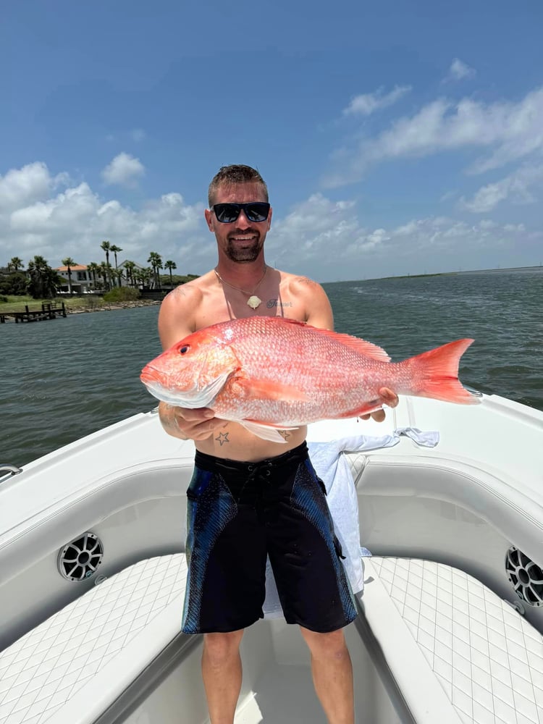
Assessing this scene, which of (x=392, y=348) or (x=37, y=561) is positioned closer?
(x=37, y=561)

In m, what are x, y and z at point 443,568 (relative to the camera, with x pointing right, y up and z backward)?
(1.30, -1.57, -3.07)

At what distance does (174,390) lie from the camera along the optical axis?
1689 mm

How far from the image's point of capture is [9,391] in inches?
583

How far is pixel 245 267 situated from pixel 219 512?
4.42 ft

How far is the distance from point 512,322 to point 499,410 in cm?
2043

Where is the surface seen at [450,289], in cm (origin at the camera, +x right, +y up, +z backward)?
(2743, 1114, -6203)

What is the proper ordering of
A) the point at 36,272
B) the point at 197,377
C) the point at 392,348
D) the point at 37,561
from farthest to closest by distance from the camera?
the point at 36,272
the point at 392,348
the point at 37,561
the point at 197,377

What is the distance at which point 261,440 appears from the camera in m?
2.13

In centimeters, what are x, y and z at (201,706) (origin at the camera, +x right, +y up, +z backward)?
(-40, -199, -234)

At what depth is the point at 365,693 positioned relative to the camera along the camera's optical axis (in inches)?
92.2

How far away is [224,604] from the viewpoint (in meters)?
2.01

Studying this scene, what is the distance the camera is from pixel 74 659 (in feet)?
7.88

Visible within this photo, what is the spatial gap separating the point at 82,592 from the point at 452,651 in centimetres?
255

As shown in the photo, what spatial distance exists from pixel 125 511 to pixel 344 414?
7.18 feet

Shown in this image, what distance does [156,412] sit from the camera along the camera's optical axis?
434 centimetres

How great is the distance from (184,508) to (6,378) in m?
17.4

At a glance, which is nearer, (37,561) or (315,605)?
(315,605)

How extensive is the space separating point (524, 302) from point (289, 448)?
116 ft

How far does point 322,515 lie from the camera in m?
2.13

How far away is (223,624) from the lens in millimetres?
1998

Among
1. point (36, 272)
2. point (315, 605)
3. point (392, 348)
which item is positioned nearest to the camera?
point (315, 605)
